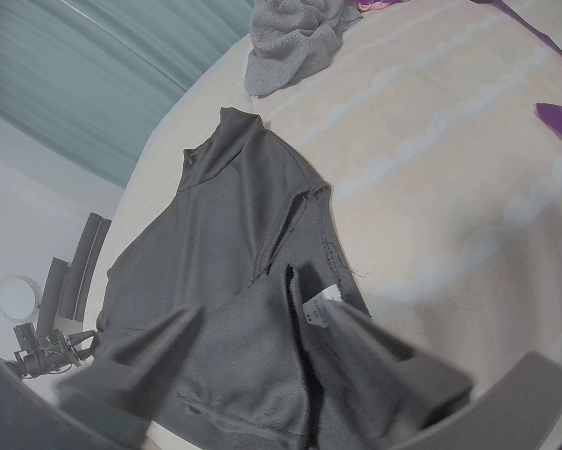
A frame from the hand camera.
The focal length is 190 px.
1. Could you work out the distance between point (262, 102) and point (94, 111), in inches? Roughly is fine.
around 82 inches
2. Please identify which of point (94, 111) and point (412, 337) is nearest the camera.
point (412, 337)
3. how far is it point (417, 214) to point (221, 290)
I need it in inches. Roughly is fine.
around 6 inches
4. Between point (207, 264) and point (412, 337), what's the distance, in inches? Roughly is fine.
around 7 inches
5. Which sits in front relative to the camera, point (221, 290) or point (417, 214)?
point (417, 214)
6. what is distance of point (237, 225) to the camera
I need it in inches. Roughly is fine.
around 7 inches
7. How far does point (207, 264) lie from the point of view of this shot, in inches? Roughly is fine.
around 7 inches
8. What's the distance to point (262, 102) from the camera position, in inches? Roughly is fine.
around 10 inches
